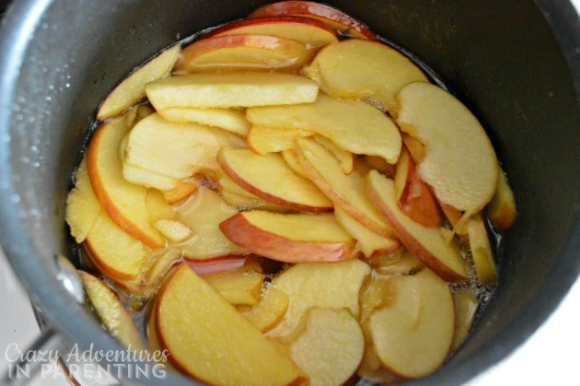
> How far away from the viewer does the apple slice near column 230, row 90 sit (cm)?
36.4 cm
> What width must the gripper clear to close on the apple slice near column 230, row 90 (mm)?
13 mm
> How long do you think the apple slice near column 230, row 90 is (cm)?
7.0 cm
